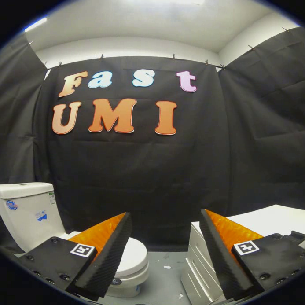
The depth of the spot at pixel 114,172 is 1162 mm.
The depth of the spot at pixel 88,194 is 1140 mm.
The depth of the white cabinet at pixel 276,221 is 407 mm.
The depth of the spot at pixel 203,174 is 1192 mm.
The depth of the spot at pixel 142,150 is 1191 mm.
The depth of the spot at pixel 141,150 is 1190 mm.
